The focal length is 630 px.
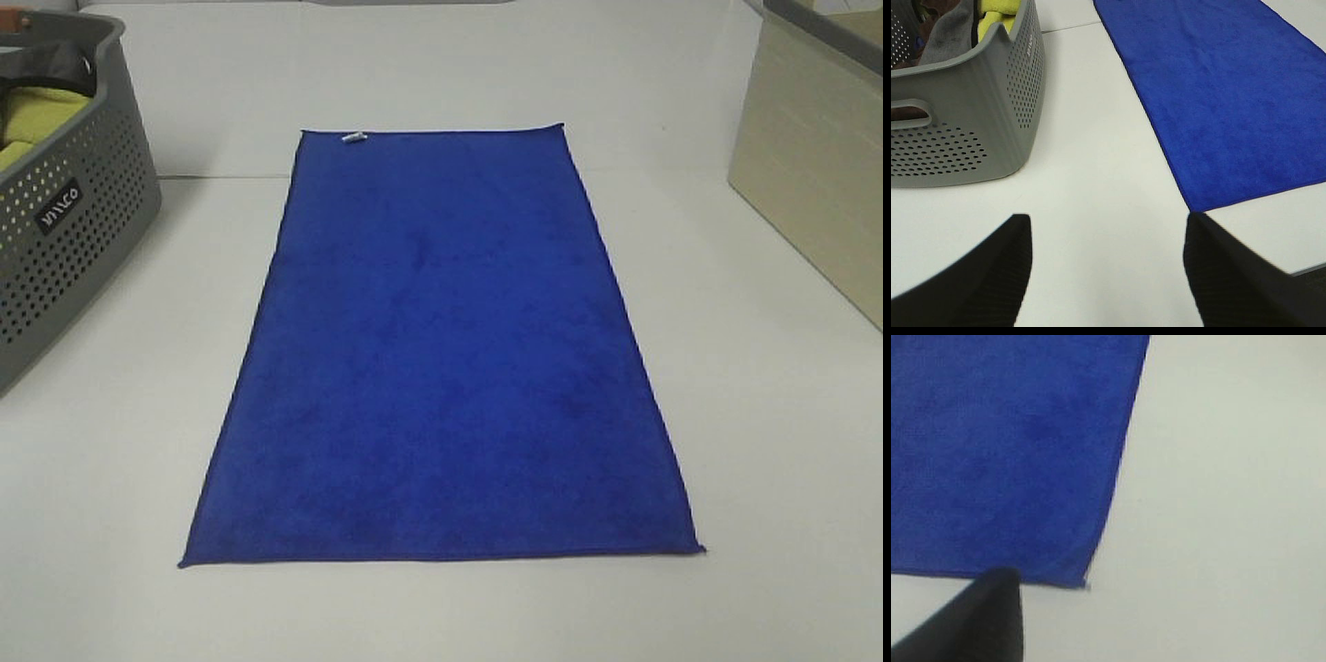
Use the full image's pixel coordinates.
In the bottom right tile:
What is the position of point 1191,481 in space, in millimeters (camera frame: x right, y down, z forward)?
(56, -11, 420)

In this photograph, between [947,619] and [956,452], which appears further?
[956,452]

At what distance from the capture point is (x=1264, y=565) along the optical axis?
0.379 metres

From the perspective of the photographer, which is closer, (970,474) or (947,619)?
(947,619)

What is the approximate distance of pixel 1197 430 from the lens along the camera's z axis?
1.449 feet

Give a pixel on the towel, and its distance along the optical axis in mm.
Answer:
(976,379), 493 mm

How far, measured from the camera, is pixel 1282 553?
38.1 centimetres

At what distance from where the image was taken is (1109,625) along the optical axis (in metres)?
0.372

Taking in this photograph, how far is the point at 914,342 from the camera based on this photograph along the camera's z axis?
0.521 metres

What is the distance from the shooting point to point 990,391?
485mm

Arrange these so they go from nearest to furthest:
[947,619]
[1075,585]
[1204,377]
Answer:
[947,619] → [1075,585] → [1204,377]

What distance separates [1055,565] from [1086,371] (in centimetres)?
16.6

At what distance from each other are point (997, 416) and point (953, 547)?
0.354 feet

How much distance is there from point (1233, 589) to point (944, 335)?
0.315m

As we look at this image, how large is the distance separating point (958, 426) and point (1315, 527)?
0.261 metres

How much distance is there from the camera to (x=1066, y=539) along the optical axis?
1.336 ft

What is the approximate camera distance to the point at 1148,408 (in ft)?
1.502

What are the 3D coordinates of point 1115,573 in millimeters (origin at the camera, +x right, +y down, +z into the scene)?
(5, 45, 390)
